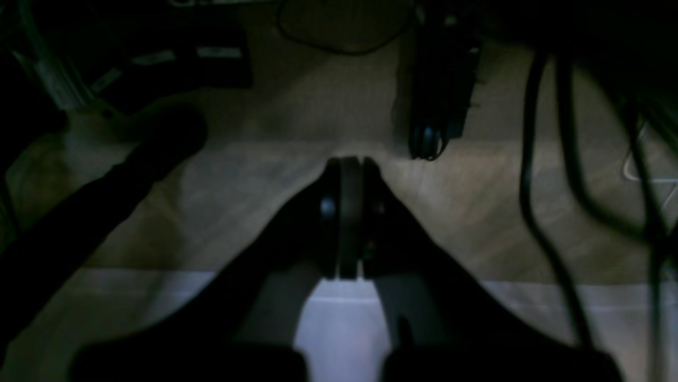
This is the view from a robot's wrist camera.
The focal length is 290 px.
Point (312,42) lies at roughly 48.1 cm from the camera.
